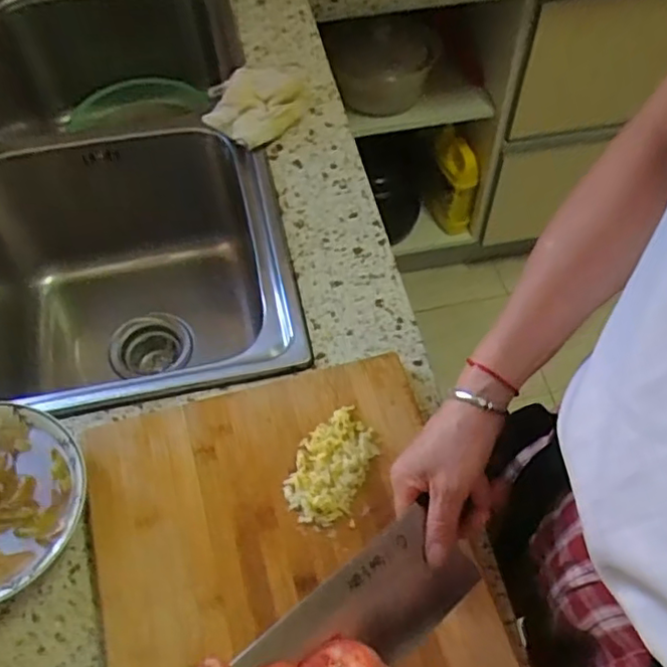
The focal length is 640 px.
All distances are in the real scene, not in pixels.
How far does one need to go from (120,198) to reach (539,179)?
939mm

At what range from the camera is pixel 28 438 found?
1.765 feet

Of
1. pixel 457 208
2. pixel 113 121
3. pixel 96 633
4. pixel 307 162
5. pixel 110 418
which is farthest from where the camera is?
pixel 457 208

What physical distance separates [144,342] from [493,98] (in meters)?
0.884

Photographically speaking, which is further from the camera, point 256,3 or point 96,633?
point 256,3

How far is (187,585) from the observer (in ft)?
1.601

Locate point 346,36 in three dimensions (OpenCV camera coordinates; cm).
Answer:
(2.5, -49.0, 114.5)

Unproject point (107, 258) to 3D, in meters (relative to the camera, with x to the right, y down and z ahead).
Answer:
(-0.325, -0.103, 0.961)

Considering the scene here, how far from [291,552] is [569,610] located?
0.703ft

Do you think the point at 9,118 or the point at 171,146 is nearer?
the point at 171,146

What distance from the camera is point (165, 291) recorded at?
0.983 meters

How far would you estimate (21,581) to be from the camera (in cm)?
47.1

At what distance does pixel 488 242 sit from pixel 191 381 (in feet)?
3.687

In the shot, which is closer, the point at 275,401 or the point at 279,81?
the point at 275,401

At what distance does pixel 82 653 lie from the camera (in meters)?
0.481

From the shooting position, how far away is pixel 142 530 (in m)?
0.519

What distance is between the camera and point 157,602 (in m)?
0.481

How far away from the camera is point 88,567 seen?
0.524m

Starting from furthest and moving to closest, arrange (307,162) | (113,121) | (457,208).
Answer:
(457,208) → (113,121) → (307,162)

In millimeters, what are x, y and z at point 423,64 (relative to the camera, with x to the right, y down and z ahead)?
(170, -494, 1263)

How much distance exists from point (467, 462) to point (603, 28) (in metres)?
1.040

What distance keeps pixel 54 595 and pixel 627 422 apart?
0.455m

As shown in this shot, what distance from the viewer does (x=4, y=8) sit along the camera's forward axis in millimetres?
997
